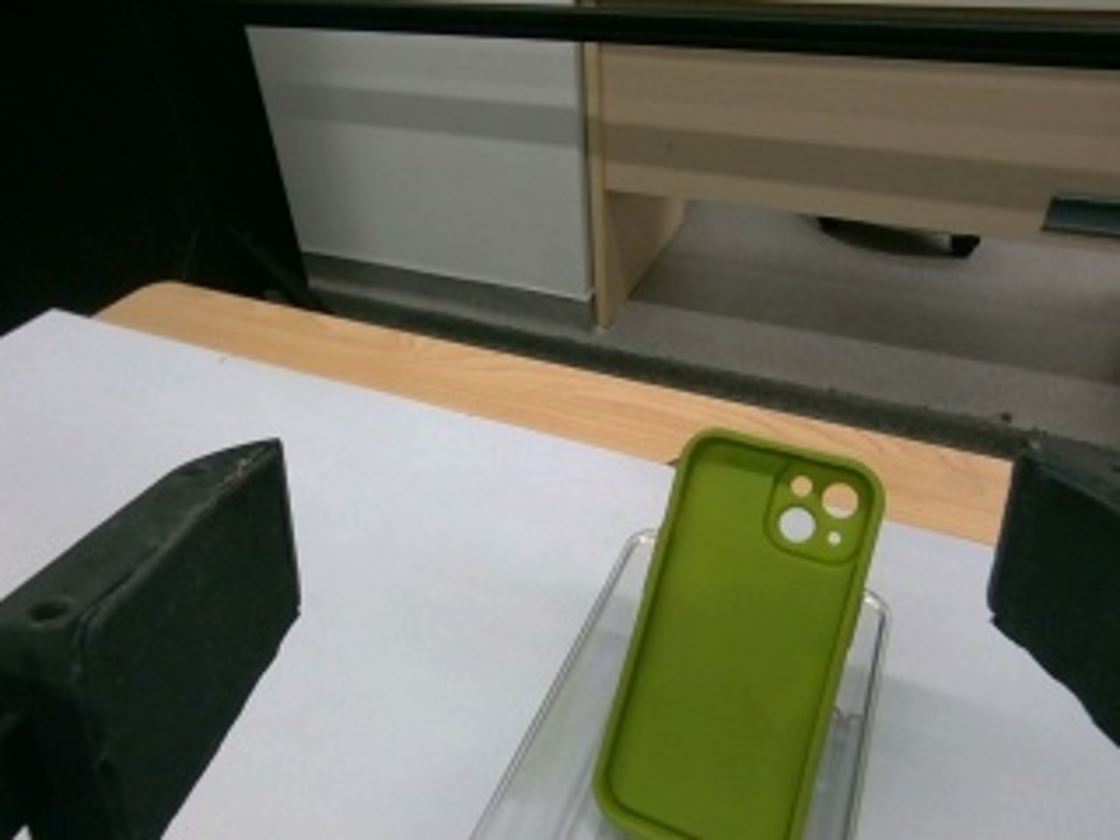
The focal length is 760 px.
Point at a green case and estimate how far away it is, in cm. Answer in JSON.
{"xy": [754, 586], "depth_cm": 28.2}
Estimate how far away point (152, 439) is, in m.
0.49
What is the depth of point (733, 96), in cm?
130.7
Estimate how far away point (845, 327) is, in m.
1.68
